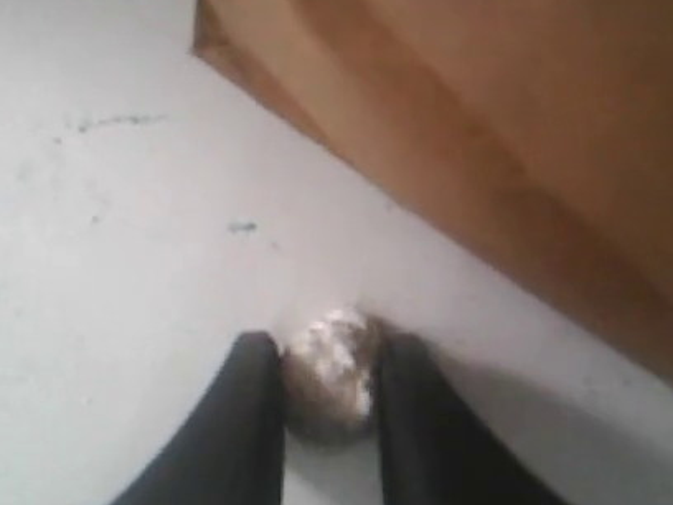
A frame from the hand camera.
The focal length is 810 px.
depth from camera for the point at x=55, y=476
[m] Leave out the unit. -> 0.128
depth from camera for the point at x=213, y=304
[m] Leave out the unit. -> 0.126
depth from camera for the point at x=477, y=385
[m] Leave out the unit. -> 0.126
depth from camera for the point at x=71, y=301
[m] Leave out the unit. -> 0.127
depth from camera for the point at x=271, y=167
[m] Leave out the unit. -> 0.125
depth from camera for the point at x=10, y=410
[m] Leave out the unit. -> 0.128
